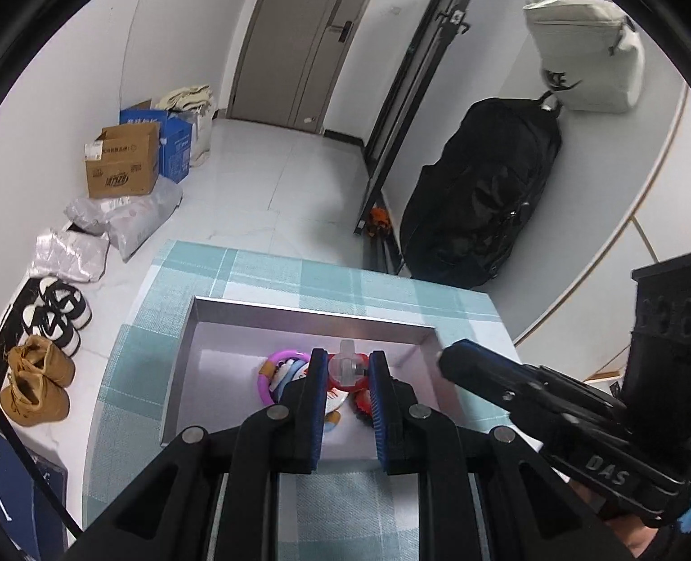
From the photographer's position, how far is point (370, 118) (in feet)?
6.77

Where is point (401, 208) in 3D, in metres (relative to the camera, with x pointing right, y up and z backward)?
(0.238, 0.309, -1.151)

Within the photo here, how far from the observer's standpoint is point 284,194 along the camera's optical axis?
124.8 centimetres

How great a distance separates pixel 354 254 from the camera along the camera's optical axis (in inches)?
42.21

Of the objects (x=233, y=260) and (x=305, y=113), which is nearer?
(x=233, y=260)

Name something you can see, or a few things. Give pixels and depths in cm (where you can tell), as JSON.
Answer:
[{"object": "purple ring", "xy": [275, 358]}, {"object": "grey open box", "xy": [300, 315], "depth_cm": 17.9}, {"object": "black bag", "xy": [477, 188], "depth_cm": 42.1}, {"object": "teal checked tablecloth", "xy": [275, 269], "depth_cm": 28.7}]

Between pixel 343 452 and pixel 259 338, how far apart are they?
0.337ft

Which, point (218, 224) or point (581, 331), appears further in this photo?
point (218, 224)

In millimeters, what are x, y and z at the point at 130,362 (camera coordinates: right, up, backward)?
(-165, -60, -158)

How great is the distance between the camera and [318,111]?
2.00 m

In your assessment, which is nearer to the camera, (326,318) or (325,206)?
(326,318)

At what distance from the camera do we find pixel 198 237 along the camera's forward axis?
87.0 centimetres

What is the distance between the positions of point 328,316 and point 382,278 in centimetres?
16.4

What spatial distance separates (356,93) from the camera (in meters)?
1.90

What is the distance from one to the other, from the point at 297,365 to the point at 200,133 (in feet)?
4.52

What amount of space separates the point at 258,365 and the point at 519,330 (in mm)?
473

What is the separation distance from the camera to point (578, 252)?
1.119 ft

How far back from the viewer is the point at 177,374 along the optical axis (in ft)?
0.41
